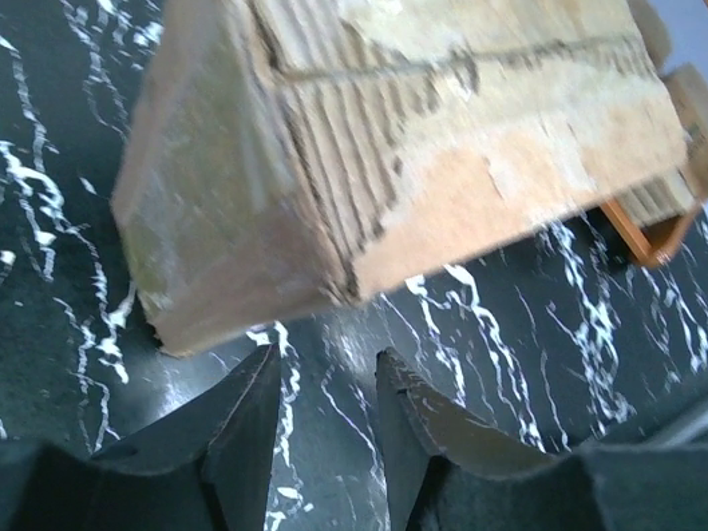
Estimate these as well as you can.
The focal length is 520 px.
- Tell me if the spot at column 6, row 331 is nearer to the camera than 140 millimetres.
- no
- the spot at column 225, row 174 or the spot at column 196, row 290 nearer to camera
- the spot at column 225, row 174
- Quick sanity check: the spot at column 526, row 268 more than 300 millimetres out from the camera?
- yes
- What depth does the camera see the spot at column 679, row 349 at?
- 546 millimetres
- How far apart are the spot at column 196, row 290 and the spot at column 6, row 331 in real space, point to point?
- 136 millimetres
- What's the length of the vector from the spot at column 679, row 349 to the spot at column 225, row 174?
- 561 millimetres
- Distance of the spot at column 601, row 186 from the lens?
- 172 millimetres
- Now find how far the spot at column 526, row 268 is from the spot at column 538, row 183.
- 322 millimetres
